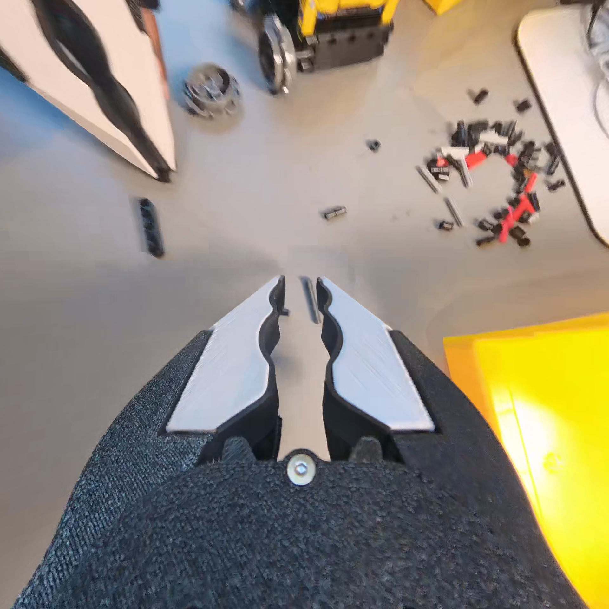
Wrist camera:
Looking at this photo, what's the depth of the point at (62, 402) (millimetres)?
Looks like 154 mm.
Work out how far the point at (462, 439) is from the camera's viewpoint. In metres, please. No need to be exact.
Its depth is about 0.06 m.
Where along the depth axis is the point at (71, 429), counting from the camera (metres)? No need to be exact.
Around 0.15 m.
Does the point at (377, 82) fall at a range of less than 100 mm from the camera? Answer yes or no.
No.
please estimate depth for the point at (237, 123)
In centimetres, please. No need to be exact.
Around 19 cm.
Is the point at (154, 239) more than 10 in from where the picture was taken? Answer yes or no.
No.
